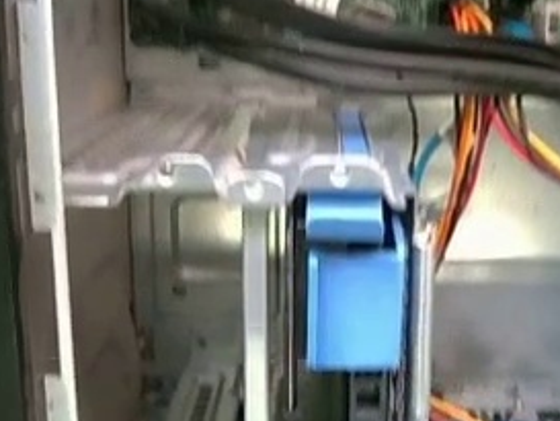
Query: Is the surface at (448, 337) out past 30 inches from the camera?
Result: No.
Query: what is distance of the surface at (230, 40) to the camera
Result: The camera is 24.3 centimetres from the surface at (230, 40).
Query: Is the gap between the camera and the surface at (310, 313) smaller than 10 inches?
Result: Yes.
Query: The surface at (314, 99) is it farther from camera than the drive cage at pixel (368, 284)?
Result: Yes.
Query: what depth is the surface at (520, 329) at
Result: Roughly 34.7 centimetres from the viewpoint.
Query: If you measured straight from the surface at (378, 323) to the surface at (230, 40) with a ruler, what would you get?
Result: About 10.5 centimetres, straight-line.
